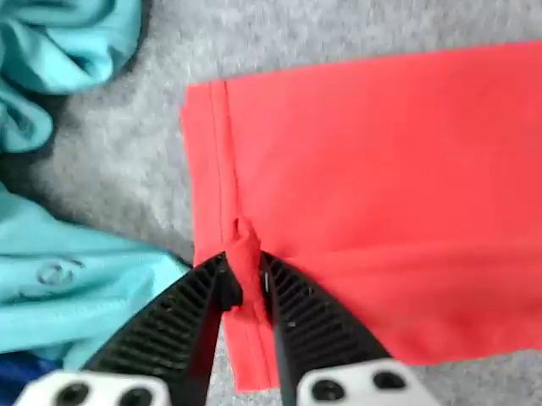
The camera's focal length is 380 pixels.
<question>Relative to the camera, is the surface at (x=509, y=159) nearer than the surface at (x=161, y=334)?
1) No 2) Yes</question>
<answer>1)</answer>
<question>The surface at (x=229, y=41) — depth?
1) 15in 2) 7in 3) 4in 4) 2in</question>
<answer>2)</answer>
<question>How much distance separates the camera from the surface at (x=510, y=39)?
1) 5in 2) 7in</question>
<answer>2)</answer>
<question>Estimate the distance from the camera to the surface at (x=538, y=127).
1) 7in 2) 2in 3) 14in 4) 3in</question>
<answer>1)</answer>
